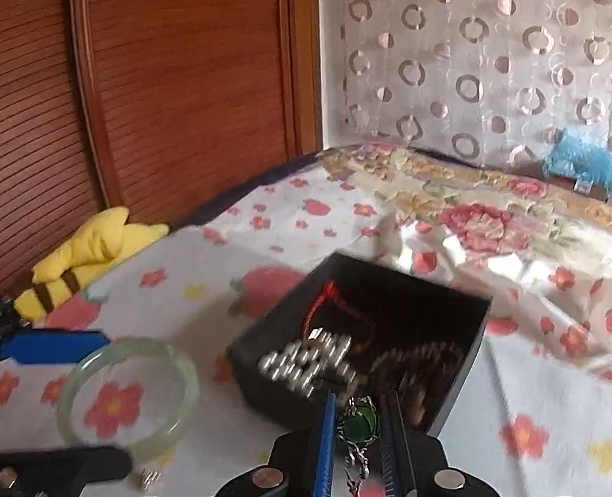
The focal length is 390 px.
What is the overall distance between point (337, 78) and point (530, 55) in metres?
1.111

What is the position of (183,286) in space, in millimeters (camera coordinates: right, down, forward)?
(-128, 36, 388)

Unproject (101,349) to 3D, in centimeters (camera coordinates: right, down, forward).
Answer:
(-10.5, 4.6, 17.3)

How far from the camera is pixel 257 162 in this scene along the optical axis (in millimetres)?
1283

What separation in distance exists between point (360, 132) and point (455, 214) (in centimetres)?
135.9

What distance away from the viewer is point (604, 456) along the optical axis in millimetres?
172

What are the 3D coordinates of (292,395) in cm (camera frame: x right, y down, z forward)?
(-0.9, 7.9, 20.0)

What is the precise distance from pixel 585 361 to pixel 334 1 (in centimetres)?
220.3

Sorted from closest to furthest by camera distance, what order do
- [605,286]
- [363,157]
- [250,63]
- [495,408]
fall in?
[495,408], [605,286], [250,63], [363,157]

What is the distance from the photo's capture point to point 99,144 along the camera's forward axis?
808 millimetres

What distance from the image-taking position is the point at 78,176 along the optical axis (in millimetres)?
817

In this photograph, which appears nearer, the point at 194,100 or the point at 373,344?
the point at 373,344

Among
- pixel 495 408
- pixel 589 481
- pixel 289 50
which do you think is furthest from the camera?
pixel 289 50

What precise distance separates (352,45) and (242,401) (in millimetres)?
2204

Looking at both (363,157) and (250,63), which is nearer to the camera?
(250,63)

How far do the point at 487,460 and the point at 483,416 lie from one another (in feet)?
0.112

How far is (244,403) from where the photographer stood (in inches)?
9.88

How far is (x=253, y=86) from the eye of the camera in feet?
3.834

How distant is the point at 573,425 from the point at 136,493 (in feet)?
0.983

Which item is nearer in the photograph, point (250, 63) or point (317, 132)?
point (250, 63)

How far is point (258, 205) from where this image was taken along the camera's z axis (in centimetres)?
99.1

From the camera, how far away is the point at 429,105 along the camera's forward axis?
194.1 centimetres

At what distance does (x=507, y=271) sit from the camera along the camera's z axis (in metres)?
0.754
